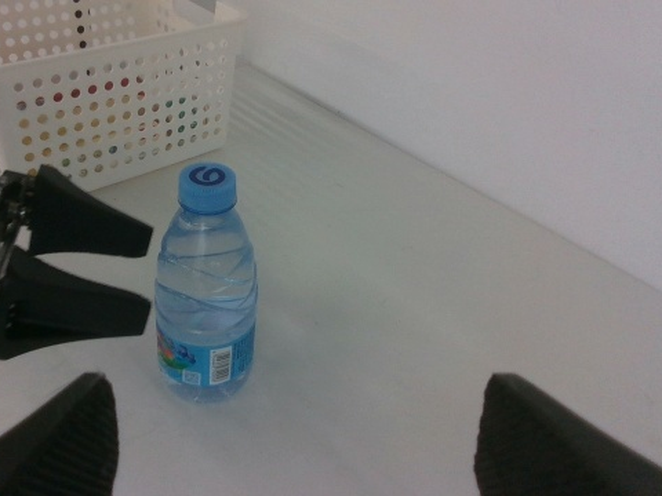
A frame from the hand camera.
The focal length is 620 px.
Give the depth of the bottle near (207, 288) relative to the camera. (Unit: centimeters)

It's about 35 cm away.

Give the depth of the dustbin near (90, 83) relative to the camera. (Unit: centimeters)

It's about 52 cm away.

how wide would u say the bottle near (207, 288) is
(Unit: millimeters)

Close to 60 mm.

